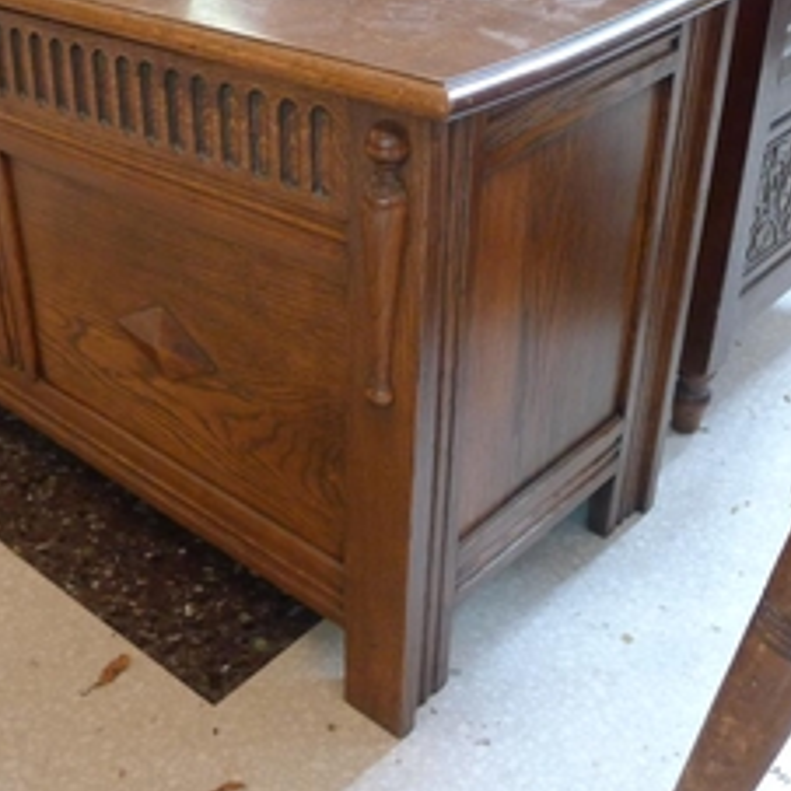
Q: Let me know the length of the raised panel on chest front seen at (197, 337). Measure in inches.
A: 17.4 inches
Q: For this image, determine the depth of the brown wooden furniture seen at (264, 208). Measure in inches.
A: 56.1 inches
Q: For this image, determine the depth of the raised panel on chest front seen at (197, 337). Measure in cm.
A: 158.0 centimeters
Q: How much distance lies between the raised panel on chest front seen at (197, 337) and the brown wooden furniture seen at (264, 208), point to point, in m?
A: 0.203 meters
